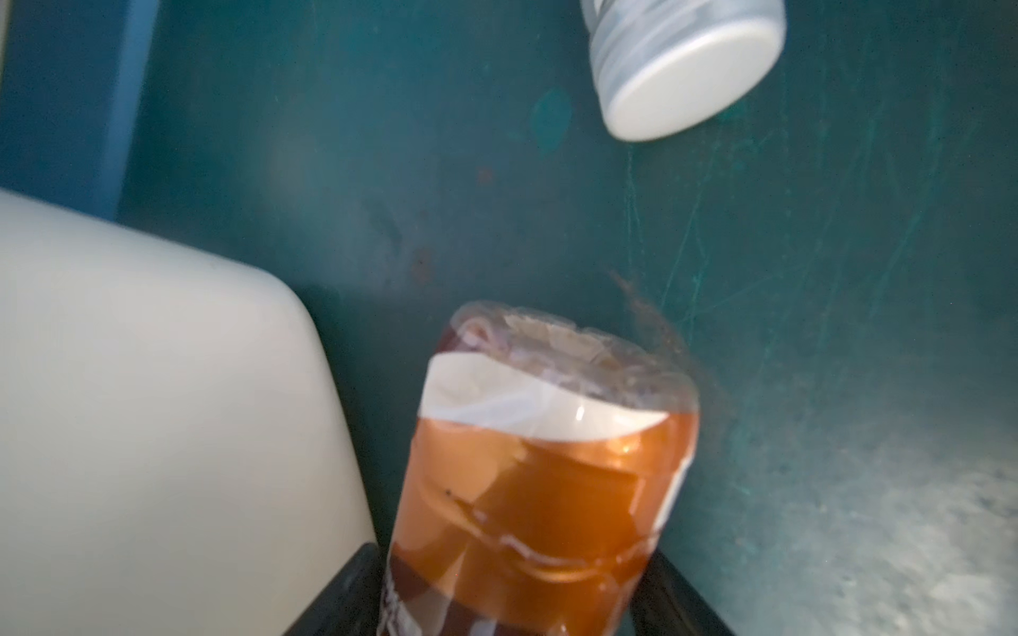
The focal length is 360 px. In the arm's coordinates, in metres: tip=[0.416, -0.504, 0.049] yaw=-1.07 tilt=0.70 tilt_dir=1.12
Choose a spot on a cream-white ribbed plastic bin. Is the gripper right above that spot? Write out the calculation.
Cream-white ribbed plastic bin: at (680, 56)
Going straight down, the gripper lands at: (498, 553)
Gap right in the picture ~ 0.048 m
Gap up in the picture ~ 0.105 m
Picture right, in the arm's axes = (cos(yaw), sin(yaw)) = (cos(-1.07), sin(-1.07)) = (0.480, -0.877)
Picture up, in the arm's axes = (-sin(yaw), cos(yaw)) = (0.877, 0.480)
Move = gap right * picture right + gap up * picture up = 0.048 * (0.480, -0.877) + 0.105 * (0.877, 0.480) = (0.115, 0.008) m
Target = tip + move = (0.416, -0.504) + (0.115, 0.008) = (0.531, -0.496) m
Length of the move = sqrt(0.115**2 + 0.008**2) = 0.115 m
Lined up (within 0.02 m)? 0.115 >= 0.02, so no
